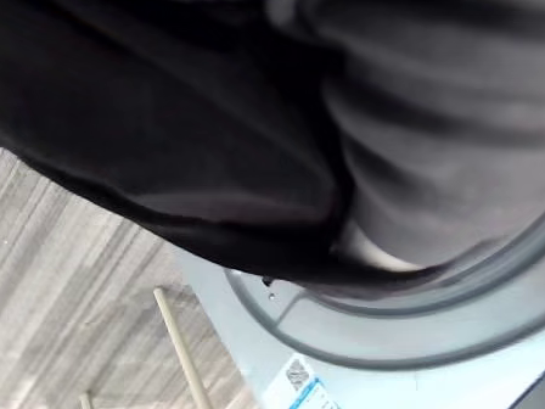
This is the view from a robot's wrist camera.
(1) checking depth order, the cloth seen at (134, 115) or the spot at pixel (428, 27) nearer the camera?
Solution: the spot at pixel (428, 27)
